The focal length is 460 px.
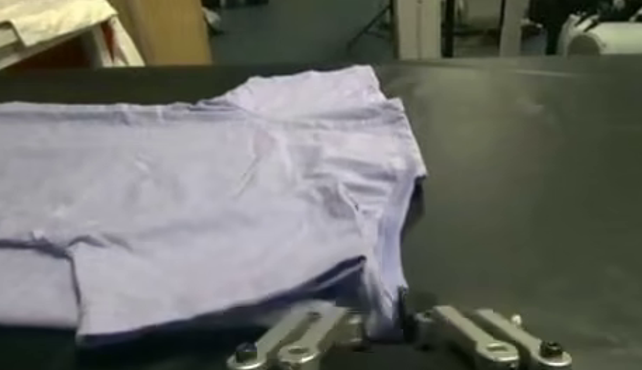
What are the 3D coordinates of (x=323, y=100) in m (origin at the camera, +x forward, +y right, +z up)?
(0.491, 0.004, 0.089)

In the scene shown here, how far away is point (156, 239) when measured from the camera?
31.7cm

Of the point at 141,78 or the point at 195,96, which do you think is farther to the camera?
the point at 141,78

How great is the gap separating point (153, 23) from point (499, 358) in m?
2.744

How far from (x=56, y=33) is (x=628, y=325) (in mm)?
1183

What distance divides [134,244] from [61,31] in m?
0.957

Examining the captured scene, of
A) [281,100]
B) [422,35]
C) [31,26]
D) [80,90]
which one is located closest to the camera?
[281,100]

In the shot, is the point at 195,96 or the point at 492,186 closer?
the point at 492,186

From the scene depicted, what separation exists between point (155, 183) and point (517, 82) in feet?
1.239

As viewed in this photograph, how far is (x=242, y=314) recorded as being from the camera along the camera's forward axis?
26.2 cm

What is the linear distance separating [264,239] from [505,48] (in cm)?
131.3

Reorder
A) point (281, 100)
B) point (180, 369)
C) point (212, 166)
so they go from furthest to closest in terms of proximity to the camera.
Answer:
1. point (281, 100)
2. point (212, 166)
3. point (180, 369)

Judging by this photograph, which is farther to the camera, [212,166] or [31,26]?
[31,26]

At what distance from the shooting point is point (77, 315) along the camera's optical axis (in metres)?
0.269

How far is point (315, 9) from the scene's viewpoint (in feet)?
14.400

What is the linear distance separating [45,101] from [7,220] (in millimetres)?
268

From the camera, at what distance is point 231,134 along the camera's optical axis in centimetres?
43.8

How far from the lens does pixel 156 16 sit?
2.519 m

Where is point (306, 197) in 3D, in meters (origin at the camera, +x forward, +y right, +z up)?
(0.332, -0.009, -0.009)

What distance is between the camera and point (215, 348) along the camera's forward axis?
0.840ft

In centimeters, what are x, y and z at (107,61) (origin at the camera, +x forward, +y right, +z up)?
(128.8, -56.7, 33.0)

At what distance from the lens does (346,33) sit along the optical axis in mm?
3622

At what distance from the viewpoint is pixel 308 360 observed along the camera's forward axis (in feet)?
0.482
